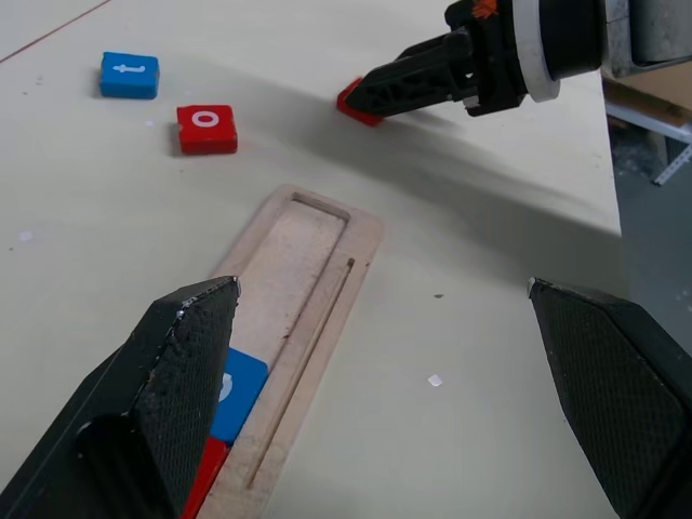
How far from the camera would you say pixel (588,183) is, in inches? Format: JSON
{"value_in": 11.0}

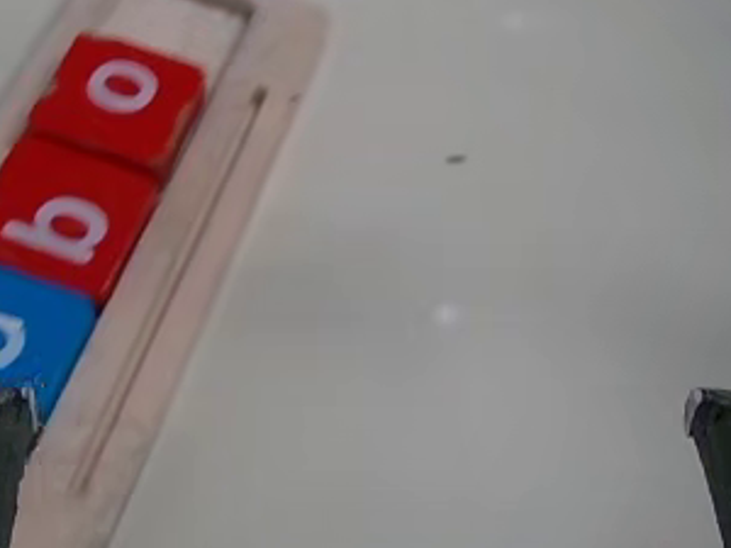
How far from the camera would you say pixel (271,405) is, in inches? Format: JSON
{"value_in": 7.1}

